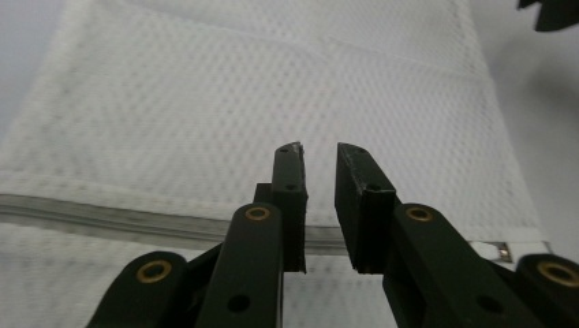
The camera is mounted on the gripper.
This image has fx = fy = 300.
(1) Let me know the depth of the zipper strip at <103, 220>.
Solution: 0.123m or so.
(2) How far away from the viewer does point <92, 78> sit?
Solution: 0.145m from the camera.
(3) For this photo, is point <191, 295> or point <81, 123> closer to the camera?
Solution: Point <191, 295> is closer to the camera.
